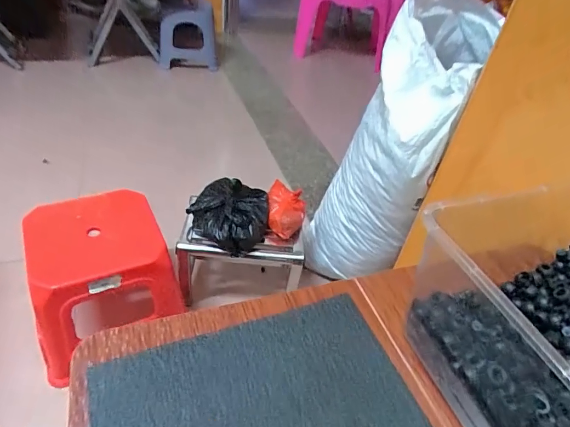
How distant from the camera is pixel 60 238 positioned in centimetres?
79.3

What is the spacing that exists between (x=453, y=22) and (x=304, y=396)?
83.0 cm

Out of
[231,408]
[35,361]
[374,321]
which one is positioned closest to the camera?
[231,408]

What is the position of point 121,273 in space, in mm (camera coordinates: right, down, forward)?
(-315, 117, 759)

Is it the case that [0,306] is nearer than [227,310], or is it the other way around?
[227,310]

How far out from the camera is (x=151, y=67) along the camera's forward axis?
2404mm

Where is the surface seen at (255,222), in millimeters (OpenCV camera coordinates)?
(-68, 21, 918)

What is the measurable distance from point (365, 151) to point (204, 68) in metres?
1.882

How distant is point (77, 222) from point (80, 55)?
6.448ft

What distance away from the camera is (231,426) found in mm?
304

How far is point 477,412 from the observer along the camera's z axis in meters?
0.325

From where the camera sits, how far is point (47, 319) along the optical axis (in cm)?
75.5

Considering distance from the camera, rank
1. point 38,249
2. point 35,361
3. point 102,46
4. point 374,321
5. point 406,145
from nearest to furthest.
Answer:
point 374,321
point 406,145
point 38,249
point 35,361
point 102,46

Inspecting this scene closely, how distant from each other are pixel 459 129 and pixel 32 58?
2.327 metres

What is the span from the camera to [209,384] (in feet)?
1.063

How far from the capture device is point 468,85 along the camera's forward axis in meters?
0.621

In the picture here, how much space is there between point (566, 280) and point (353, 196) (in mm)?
518

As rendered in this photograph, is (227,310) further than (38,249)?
No

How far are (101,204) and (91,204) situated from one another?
0.070 feet

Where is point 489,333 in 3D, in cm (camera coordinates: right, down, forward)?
(19.5, 11.5, 37.6)

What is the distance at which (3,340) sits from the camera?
960 mm

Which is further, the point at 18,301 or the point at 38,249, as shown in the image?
the point at 18,301

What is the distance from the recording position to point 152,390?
31.5 cm
